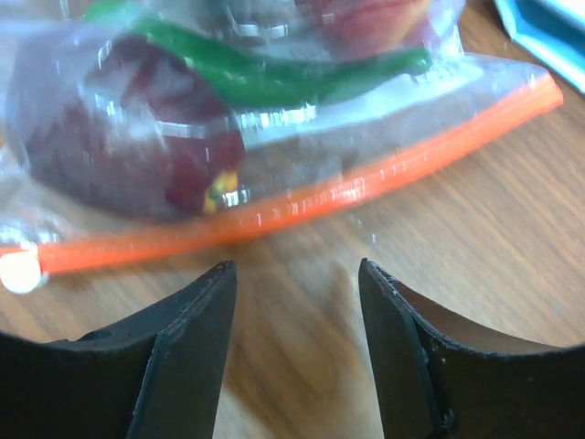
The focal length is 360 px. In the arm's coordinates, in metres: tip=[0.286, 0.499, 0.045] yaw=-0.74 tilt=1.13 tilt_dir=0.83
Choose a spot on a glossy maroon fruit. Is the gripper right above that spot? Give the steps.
Glossy maroon fruit: pixel (92, 95)
Where the gripper would land: (296, 275)
Gap right in the image ≈ -0.095 m
Gap up in the image ≈ 0.079 m
Image right, in the arm's axes = (cos(yaw), sin(yaw)) = (cos(-0.74), sin(-0.74)) = (0.738, -0.674)
Image up, in the arm's axes = (-sin(yaw), cos(yaw)) = (0.674, 0.738)
Move = gap right × image right + gap up × image up = -0.095 × (0.738, -0.674) + 0.079 × (0.674, 0.738) = (-0.017, 0.122) m
Goal = tip + move = (0.286, 0.499) + (-0.017, 0.122) = (0.269, 0.621) m
Distance to move = √((-0.017)² + 0.122²) = 0.123 m
Lined up (within 0.02 m)? 0.123 ≥ 0.02, so no
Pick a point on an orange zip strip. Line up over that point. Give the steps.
Orange zip strip: pixel (279, 212)
Where the gripper would land: (296, 275)
Gap right in the image ≈ -0.009 m
Gap up in the image ≈ 0.027 m
Image right, in the arm's axes = (cos(yaw), sin(yaw)) = (cos(-0.74), sin(-0.74)) = (0.738, -0.674)
Image up, in the arm's axes = (-sin(yaw), cos(yaw)) = (0.674, 0.738)
Move = gap right × image right + gap up × image up = -0.009 × (0.738, -0.674) + 0.027 × (0.674, 0.738) = (0.012, 0.026) m
Goal = tip + move = (0.286, 0.499) + (0.012, 0.026) = (0.298, 0.525) m
Distance to move = √(0.012² + 0.026²) = 0.029 m
Lined up before the move (within 0.02 m)? 0.029 ≥ 0.02, so no
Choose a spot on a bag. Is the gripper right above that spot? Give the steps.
Bag: pixel (161, 139)
Where the gripper would land: (296, 275)
Gap right in the image ≈ -0.062 m
Gap up in the image ≈ 0.059 m
Image right, in the arm's axes = (cos(yaw), sin(yaw)) = (cos(-0.74), sin(-0.74)) = (0.738, -0.674)
Image up, in the arm's axes = (-sin(yaw), cos(yaw)) = (0.674, 0.738)
Move = gap right × image right + gap up × image up = -0.062 × (0.738, -0.674) + 0.059 × (0.674, 0.738) = (-0.006, 0.085) m
Goal = tip + move = (0.286, 0.499) + (-0.006, 0.085) = (0.280, 0.584) m
Distance to move = √((-0.006)² + 0.085²) = 0.085 m
Lined up (within 0.02 m)? 0.085 ≥ 0.02, so no
